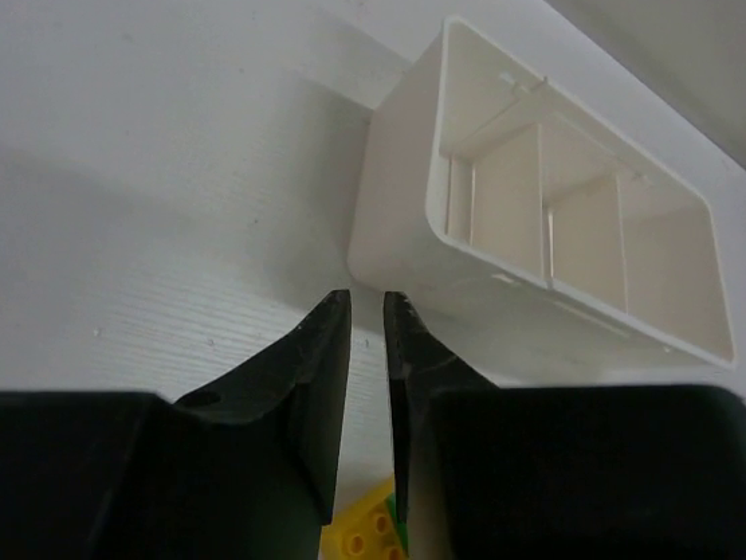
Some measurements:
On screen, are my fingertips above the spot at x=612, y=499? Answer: yes
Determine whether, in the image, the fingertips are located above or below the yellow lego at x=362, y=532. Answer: above
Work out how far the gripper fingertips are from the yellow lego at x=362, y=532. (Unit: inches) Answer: approx 6.1in
